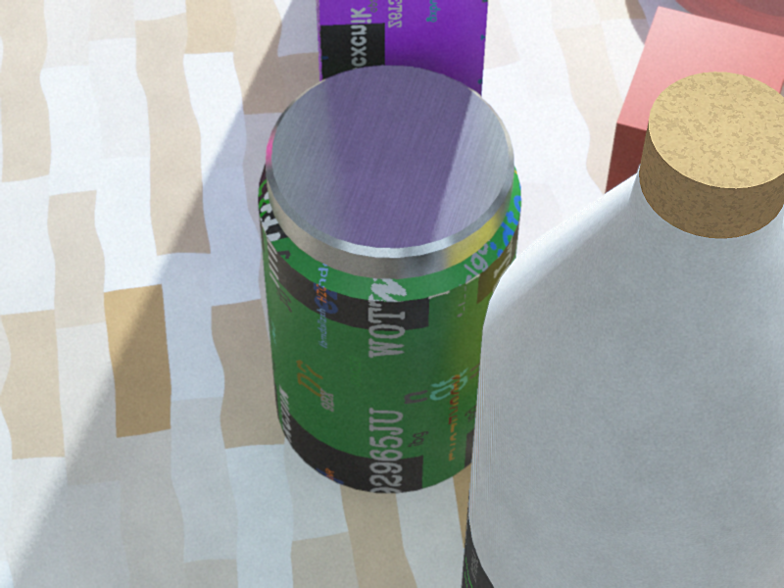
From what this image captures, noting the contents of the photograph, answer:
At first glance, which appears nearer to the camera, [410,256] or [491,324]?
[491,324]

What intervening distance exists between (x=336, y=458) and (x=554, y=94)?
21.6 centimetres

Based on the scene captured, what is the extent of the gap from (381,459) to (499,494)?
203 millimetres

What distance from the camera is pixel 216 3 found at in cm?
80.1

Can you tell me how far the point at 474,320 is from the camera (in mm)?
578

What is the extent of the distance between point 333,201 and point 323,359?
0.064 metres

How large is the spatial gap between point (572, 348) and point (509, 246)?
184 millimetres

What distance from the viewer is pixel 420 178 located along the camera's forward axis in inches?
21.79

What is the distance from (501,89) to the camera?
77.2 cm

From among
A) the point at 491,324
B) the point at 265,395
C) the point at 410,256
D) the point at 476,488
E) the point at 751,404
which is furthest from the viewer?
the point at 265,395

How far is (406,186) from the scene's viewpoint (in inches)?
21.72

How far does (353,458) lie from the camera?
63.3 cm

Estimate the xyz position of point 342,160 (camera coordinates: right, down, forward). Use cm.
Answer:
(-1.5, -4.2, 55.8)

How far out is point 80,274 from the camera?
2.340 ft

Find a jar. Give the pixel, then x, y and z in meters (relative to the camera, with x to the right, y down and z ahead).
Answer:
[384,270], at (-0.002, -0.007, 0.544)

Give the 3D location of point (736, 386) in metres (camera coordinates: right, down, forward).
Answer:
(0.072, 0.019, 0.375)

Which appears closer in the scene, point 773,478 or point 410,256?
point 773,478

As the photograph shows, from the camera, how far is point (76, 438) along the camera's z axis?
669mm
